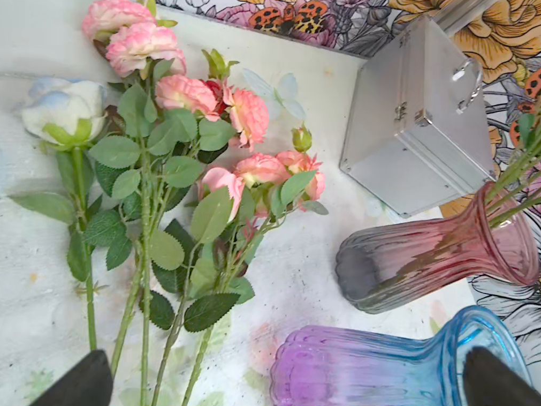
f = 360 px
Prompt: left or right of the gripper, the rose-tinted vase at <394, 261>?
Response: Right

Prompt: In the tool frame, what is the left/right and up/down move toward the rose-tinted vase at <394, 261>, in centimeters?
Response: Right by 12.3 cm, then down by 20.1 cm

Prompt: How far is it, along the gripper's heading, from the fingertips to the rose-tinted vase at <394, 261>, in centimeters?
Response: Around 27.6 cm

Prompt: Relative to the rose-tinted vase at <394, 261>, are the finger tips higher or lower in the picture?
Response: Lower

